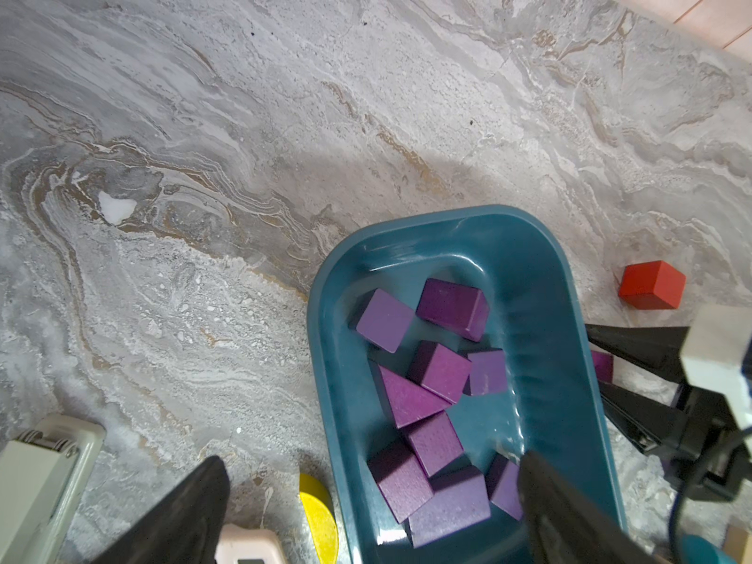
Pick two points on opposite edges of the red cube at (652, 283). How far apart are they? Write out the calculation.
Real size ≈ 3.8 cm
Edge pixels: (652, 262), (652, 309)
Size in pixels = 309 - 262 = 47 px
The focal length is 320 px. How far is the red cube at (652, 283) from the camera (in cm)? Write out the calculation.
Depth = focal length × real size / size in pixels = 320 × 3.8 / 47 = 25.9 cm
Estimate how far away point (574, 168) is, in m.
0.283
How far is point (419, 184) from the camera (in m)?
0.248
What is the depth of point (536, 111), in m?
0.278
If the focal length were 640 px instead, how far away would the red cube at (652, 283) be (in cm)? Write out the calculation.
Depth = focal length × real size / size in pixels = 640 × 3.8 / 47 = 51.7 cm
